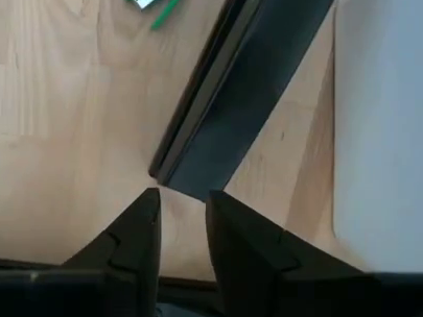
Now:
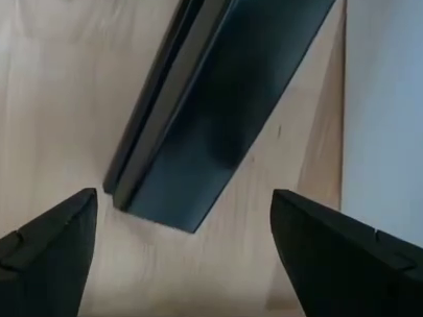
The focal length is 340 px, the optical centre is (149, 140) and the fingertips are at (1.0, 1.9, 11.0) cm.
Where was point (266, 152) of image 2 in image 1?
[271, 151]
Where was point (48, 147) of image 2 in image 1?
[111, 141]
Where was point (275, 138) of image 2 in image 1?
[278, 140]
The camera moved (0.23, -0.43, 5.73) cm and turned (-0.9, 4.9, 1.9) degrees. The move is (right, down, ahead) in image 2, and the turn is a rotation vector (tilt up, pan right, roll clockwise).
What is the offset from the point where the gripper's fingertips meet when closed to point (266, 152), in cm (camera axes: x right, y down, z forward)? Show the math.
In image 1: (271, 151)
Lens distortion: small
Corrected for the turn = (271, 151) rotated by (0.9, -4.9, -1.9) degrees = (239, 142)
Shift in x = 239 - 266 = -27 px
Pixels from centre = 239 - 149 = 90 px
Depth = (focal length × move right - pixels from centre × move ahead) / shift = (340 × 0.23 - 90 × 5.73) / (-27) = (78.2 - 515.7) / (-27) = -437.5 / (-27) = 16.2 cm
Right of the camera = (x - centre x) × depth / focal length = (266 - 149) × 16.2 / 340 = 5.6 cm
Down from the camera = (y - centre y) × depth / focal length = (152 - 140) × 16.2 / 340 = 0.6 cm
Offset = (right, down, depth) - fingertips = (5.6, 0.6, 16.2) - (1.0, 1.9, 11.0) = (4.6, -1.3, 5.2) cm
Would closing now pinch that exact spot? no
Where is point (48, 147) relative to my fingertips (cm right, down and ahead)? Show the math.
In image 1: (111, 141)
Lens distortion: small
Corrected for the turn = (111, 141) rotated by (0.9, -4.9, -1.9) degrees = (81, 137)
Shift in x = 81 - 48 = 33 px
Pixels from centre = 81 - 149 = -68 px
Depth = (focal length × move right - pixels from centre × move ahead) / shift = (340 × 0.23 - (-68) × 5.73) / 33 = (78.2 - (-389.64)) / 33 = 467.84 / 33 = 14.2 cm
Right of the camera = (x - centre x) × depth / focal length = (48 - 149) × 14.2 / 340 = -4.2 cm
Down from the camera = (y - centre y) × depth / focal length = (147 - 140) × 14.2 / 340 = 0.3 cm
Offset = (right, down, depth) - fingertips = (-4.2, 0.3, 14.2) - (1.0, 1.9, 11.0) = (-5.2, -1.6, 3.2) cm
Would closing now pinch that exact spot? no
